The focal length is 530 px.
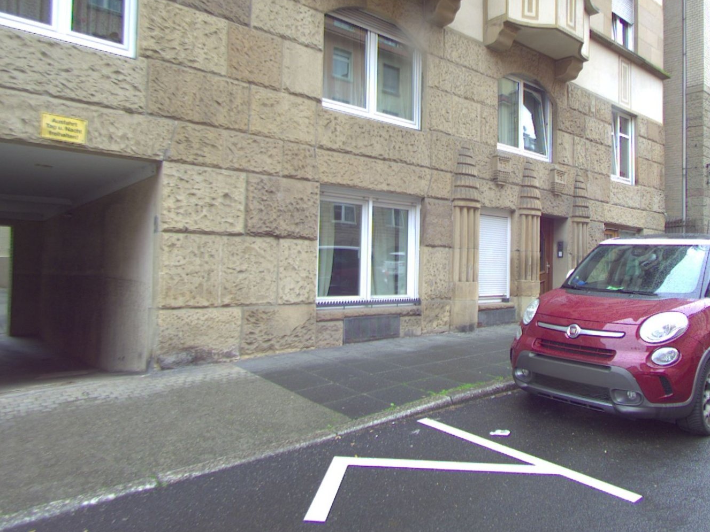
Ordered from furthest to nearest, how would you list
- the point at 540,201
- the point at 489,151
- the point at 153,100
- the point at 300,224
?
the point at 540,201
the point at 489,151
the point at 300,224
the point at 153,100

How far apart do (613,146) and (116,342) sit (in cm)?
1112

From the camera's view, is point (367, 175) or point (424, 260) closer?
point (367, 175)

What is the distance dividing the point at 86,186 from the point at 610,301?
8.11 meters

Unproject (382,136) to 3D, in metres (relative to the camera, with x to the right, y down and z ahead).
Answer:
(0.42, -1.88, 7.93)

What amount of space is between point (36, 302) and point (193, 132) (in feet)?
31.6

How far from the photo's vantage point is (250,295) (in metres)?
6.76

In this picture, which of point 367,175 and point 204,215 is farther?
point 367,175

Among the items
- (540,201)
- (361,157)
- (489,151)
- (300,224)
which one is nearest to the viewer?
(300,224)

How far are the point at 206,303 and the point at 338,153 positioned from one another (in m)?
2.68

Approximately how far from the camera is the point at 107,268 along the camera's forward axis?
810 centimetres

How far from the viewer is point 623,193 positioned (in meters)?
12.5

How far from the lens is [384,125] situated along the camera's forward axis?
798 centimetres

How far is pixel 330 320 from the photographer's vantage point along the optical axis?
24.7 ft

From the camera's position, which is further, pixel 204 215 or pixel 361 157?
pixel 361 157

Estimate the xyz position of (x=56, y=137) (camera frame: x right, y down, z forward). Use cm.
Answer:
(-295, -123, 547)

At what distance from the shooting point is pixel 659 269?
6.90m

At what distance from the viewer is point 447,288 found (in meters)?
8.81

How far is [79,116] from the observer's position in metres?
5.59

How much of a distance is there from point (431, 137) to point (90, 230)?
19.0 feet

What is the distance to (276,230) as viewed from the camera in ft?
22.7

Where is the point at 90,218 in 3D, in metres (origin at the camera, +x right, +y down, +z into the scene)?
(-4.38, -0.76, 9.17)

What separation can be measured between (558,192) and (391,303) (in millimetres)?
4857
